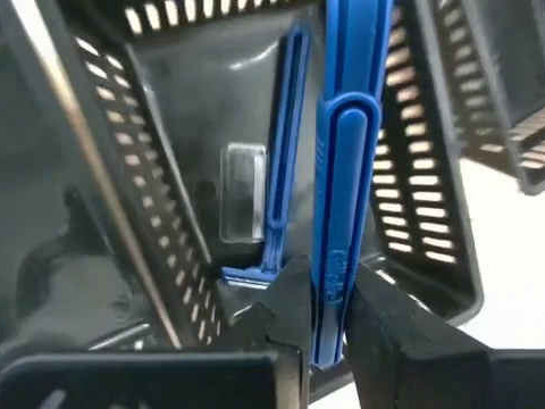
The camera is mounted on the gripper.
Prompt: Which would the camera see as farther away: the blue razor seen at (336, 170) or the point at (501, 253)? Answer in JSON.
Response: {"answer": "point at (501, 253)"}

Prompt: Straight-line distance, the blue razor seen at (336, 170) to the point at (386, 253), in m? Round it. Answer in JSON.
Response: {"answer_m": 0.13}

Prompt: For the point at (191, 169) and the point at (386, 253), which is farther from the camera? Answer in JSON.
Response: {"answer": "point at (386, 253)"}

